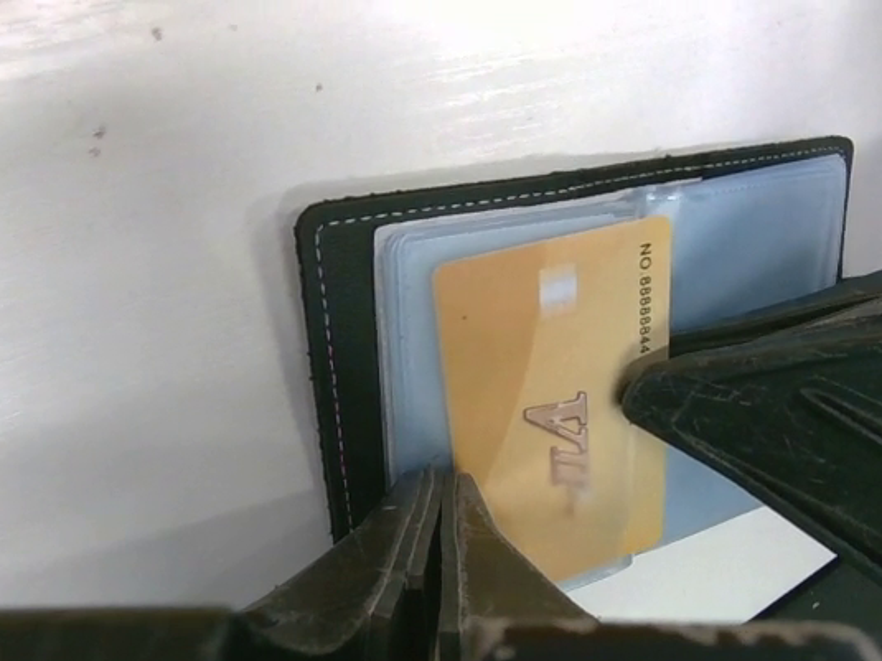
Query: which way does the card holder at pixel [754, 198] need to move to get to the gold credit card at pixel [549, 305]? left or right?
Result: Left
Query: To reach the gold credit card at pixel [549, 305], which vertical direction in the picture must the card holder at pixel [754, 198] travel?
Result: Down
